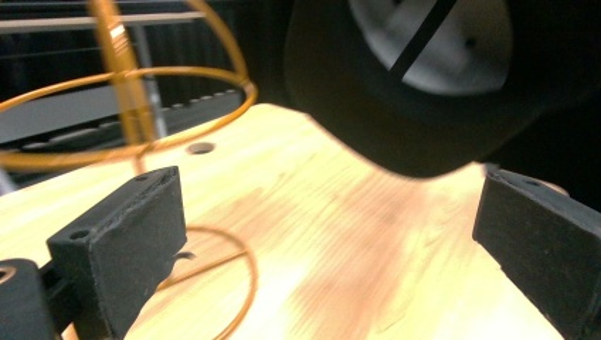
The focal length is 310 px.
Of point (204, 114) and point (272, 112), which is a longer way from the camera? Answer: Point (204, 114).
Of point (236, 123) and point (72, 217), which has the smaller depth? Answer: Point (72, 217).
What depth does the camera see point (186, 309) at? No need to be exact. Answer: 27 centimeters.
